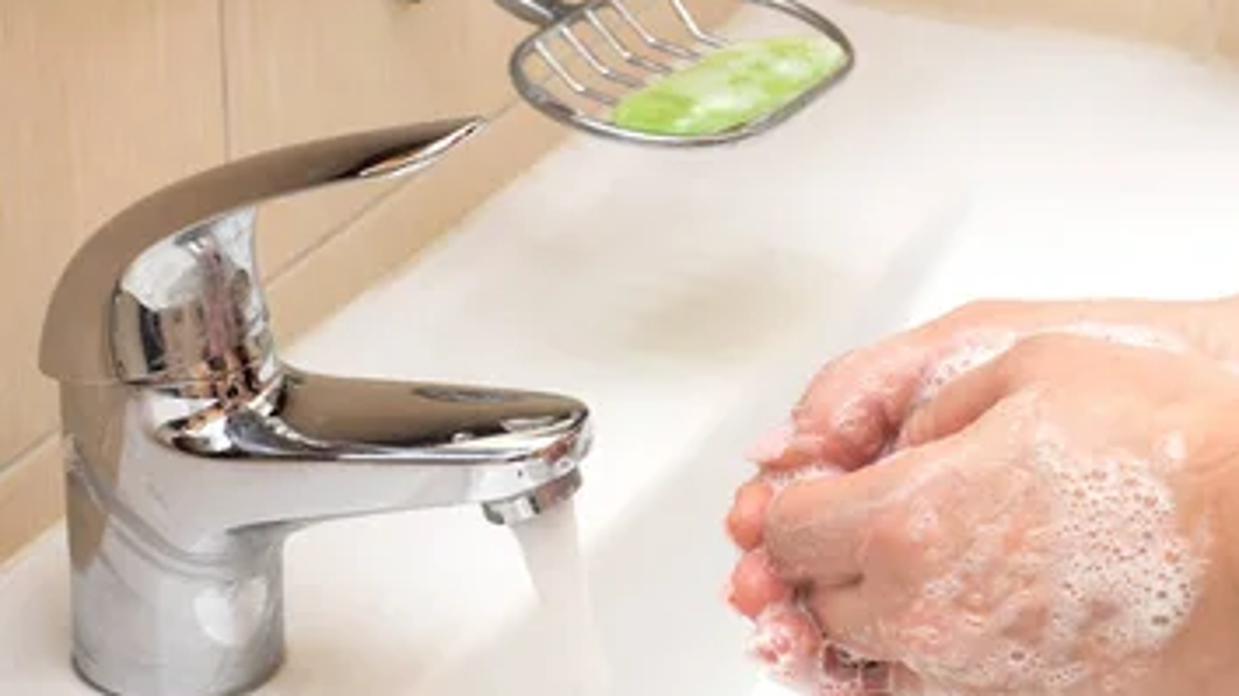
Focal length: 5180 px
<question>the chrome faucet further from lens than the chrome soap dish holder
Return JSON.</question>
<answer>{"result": false}</answer>
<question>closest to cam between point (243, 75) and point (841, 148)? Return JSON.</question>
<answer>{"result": "point (243, 75)"}</answer>
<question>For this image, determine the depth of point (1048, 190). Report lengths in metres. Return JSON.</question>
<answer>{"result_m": 1.60}</answer>
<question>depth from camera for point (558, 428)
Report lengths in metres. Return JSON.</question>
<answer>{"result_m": 1.21}</answer>
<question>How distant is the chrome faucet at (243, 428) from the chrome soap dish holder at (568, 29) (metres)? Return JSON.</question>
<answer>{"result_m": 0.27}</answer>
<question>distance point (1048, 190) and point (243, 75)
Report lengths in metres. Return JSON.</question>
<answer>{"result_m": 0.33}</answer>
